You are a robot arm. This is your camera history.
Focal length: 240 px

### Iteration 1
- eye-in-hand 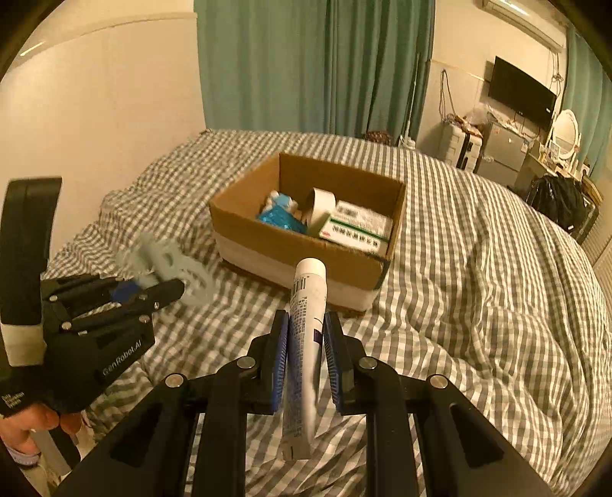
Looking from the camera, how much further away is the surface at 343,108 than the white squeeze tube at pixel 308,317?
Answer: around 187.1 cm
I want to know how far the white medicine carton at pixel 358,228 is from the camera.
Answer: around 26.6 cm
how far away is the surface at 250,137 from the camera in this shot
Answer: around 67.5 cm

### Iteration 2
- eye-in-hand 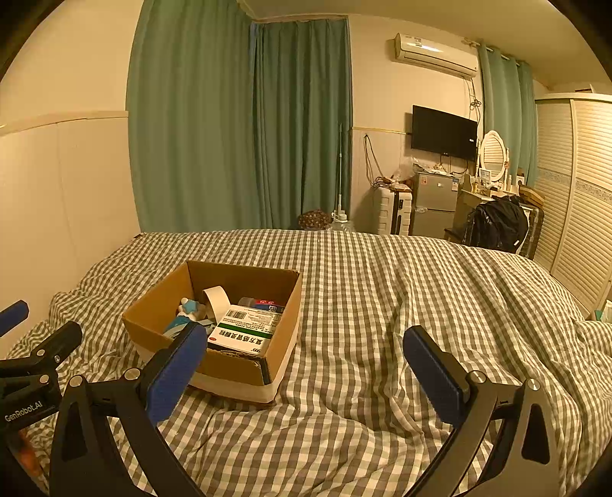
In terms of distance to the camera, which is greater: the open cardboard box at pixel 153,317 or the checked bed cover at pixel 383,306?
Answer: the checked bed cover
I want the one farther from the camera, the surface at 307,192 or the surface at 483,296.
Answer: the surface at 307,192
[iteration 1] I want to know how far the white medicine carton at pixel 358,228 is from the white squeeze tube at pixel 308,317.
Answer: around 18.0 cm
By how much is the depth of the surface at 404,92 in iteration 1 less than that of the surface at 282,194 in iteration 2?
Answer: 72.7 cm
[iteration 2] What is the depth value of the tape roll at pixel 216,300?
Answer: around 34.7 cm
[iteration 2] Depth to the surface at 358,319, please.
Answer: around 41.0 cm
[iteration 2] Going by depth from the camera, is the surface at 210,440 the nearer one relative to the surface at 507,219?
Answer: yes
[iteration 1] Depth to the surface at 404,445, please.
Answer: around 3.9 cm
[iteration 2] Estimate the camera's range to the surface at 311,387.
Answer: around 28.8 cm
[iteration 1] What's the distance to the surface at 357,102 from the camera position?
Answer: around 191.8 cm
